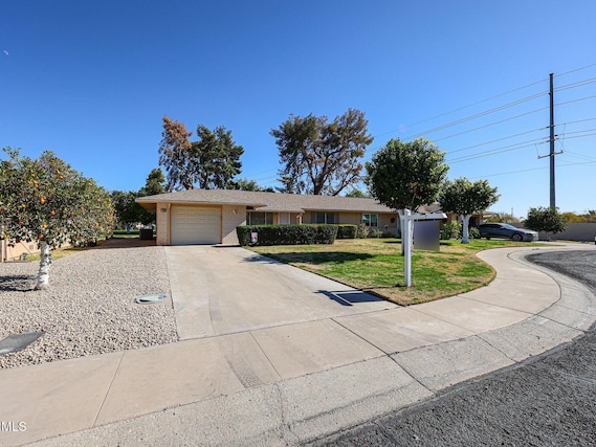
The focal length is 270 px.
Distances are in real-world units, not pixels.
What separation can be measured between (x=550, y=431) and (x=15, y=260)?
1466 cm

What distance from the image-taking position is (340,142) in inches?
1318

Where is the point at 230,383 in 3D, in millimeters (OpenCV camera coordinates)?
(-698, 1650, 2767)

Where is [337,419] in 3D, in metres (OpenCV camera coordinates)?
(0.34, 1.70, 2.37)

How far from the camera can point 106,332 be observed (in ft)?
12.6

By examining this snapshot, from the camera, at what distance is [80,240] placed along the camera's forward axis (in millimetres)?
5869

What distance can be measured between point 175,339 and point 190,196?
1427 cm

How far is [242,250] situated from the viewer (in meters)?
13.7

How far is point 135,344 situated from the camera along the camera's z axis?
11.7 feet

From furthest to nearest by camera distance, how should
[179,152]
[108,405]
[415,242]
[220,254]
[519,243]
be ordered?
[179,152]
[519,243]
[220,254]
[415,242]
[108,405]

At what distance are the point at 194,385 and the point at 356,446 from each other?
162cm

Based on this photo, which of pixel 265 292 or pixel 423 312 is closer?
pixel 423 312

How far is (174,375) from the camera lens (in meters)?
2.87

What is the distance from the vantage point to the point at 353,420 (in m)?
2.37

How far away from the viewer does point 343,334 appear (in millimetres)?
4040

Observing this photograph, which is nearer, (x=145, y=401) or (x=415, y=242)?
(x=145, y=401)

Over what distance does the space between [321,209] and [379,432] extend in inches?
811

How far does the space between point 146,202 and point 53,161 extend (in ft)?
32.5

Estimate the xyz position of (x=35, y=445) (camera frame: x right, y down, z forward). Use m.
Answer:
(-1.93, 1.62, 1.90)

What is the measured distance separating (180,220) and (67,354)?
45.3ft

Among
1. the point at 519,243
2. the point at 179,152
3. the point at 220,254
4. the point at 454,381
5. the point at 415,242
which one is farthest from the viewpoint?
the point at 179,152

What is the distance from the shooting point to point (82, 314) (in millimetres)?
4468
